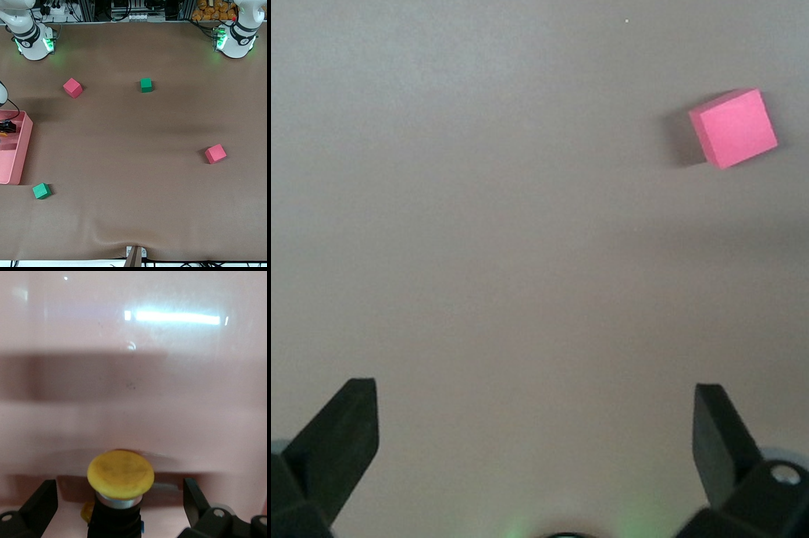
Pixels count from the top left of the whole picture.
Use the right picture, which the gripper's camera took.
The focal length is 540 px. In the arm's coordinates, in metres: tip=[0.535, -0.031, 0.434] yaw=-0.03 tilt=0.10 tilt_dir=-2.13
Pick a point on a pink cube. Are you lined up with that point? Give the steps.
Pink cube: at (735, 127)
Spot straight below the gripper: (581, 195)
Offset right in the picture ≈ 0.151 m
Offset up in the picture ≈ 0.075 m
Picture right, in the arm's axes = (cos(yaw), sin(yaw)) = (cos(-0.03), sin(-0.03)) = (1.000, -0.030)
Picture up, in the arm's axes = (-sin(yaw), cos(yaw)) = (0.030, 1.000)
Move = offset right * picture right + offset up * picture up = 0.151 * (1.000, -0.030) + 0.075 * (0.030, 1.000) = (0.153, 0.070) m
Target = tip + move = (0.535, -0.031) + (0.153, 0.070) = (0.688, 0.039) m
Length of the move = sqrt(0.153^2 + 0.070^2) = 0.168 m
Lined up (within 0.02 m)? 0.168 >= 0.02, so no
